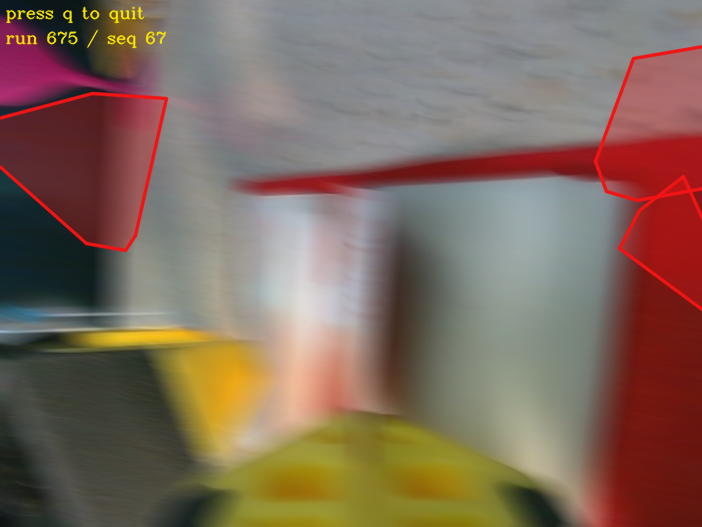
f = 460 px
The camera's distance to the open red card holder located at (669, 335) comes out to 0.06 metres.
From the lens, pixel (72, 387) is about 0.11 metres away.
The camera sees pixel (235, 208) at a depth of 0.21 metres.
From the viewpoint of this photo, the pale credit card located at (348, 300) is 0.11 metres away.
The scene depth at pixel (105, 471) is 0.11 metres.
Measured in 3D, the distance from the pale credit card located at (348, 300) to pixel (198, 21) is 0.25 metres.
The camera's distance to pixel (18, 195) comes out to 0.52 metres.
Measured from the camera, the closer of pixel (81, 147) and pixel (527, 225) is pixel (527, 225).
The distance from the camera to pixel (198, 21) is 0.28 metres.
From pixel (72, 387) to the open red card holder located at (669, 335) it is 0.12 metres.
